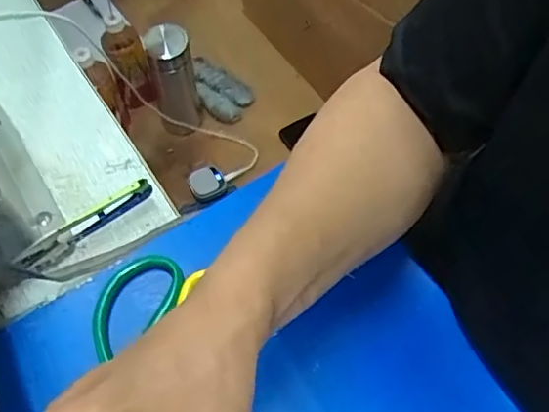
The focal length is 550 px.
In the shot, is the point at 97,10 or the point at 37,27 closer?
the point at 37,27

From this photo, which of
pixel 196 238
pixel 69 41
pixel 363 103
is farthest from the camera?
pixel 69 41

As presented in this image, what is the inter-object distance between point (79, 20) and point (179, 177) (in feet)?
1.302

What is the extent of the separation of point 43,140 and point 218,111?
1.723 ft

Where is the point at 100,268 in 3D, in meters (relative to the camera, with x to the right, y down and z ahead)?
(-0.133, 0.048, 0.411)

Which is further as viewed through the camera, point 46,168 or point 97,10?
point 97,10

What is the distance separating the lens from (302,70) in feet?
3.109

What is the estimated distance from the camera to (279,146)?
1.020 metres

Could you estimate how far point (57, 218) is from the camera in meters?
0.447

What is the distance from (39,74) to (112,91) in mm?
393

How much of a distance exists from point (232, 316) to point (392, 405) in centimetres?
20.8

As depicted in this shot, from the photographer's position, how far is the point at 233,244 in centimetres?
27.1

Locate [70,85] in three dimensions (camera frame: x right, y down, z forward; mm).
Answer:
(-199, -118, 531)

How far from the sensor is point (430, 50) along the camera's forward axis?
0.338 metres

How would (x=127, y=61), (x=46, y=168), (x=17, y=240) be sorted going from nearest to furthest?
(x=17, y=240)
(x=46, y=168)
(x=127, y=61)

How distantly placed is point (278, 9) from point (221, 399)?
0.715m

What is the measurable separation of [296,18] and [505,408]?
65.7 centimetres

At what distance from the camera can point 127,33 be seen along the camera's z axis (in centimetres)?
89.9

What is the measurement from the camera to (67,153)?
19.40 inches

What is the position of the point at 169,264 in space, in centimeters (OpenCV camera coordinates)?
(-7.9, 4.4, 40.9)

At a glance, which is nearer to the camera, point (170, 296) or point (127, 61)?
point (170, 296)

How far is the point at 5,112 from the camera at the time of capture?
19.80 inches

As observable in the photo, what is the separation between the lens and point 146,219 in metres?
0.457
